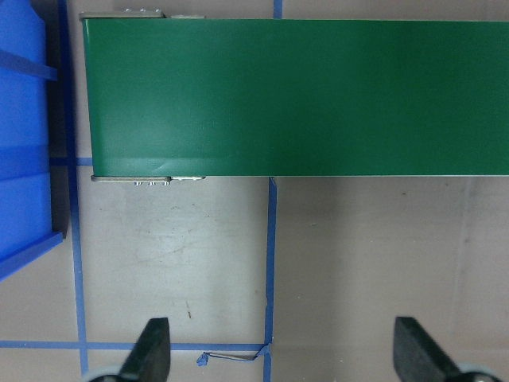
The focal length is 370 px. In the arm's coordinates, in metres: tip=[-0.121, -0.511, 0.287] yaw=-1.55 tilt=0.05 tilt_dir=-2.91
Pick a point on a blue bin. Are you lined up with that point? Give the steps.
Blue bin: at (27, 236)
Going straight down, the gripper lands at: (264, 202)
Error right in the picture ≈ -0.251 m
Error up in the picture ≈ -0.023 m
Picture right, in the arm's axes = (cos(yaw), sin(yaw)) = (cos(-1.55), sin(-1.55)) = (0.021, -1.000)
Picture up, in the arm's axes = (-sin(yaw), cos(yaw)) = (1.000, 0.021)
Move = error right · picture right + error up · picture up = -0.251 · (0.021, -1.000) + (-0.023) · (1.000, 0.021) = (-0.028, 0.251) m
Target = tip + move = (-0.121, -0.511) + (-0.028, 0.251) = (-0.149, -0.260) m
Length of the move = √((-0.028)² + 0.251²) = 0.253 m
Lined up (within 0.02 m)? 0.253 ≥ 0.02, so no
